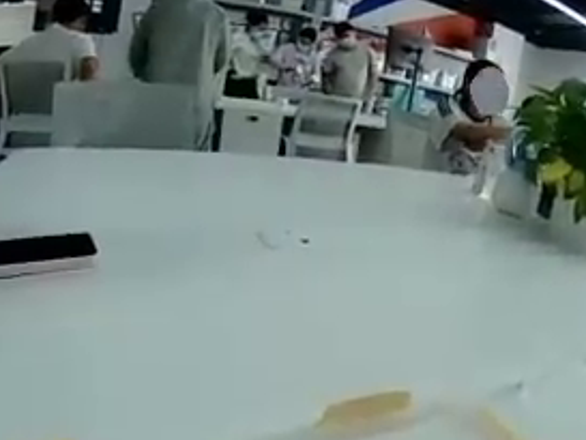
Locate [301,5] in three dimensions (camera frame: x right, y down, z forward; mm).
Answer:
(43, -3020, 5901)

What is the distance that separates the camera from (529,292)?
20.69 inches

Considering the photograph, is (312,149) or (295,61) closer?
(312,149)

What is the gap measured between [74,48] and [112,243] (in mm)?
2104

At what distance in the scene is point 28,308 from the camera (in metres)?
0.346

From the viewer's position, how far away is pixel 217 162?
1.022 metres

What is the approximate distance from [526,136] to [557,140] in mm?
125

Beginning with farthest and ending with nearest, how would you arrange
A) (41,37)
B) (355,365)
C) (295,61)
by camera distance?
(295,61) > (41,37) > (355,365)

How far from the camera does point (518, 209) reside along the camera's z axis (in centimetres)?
94.5

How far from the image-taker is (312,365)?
33.4cm

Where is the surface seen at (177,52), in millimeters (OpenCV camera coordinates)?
(-697, -975, 2480)

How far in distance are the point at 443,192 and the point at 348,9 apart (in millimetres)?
5820

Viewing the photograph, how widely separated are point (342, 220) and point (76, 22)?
96.87 inches

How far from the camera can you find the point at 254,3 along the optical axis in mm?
5594

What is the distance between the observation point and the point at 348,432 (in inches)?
10.43

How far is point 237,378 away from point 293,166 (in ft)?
2.663

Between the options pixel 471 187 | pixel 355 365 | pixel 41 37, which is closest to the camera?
pixel 355 365

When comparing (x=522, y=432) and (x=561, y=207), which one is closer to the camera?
(x=522, y=432)

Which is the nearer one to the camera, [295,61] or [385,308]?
[385,308]

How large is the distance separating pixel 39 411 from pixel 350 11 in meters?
6.709

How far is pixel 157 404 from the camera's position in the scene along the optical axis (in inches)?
10.52

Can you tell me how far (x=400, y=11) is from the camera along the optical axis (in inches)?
236.95

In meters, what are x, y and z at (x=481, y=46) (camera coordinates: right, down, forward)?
(2.747, -2.666, 6.044)
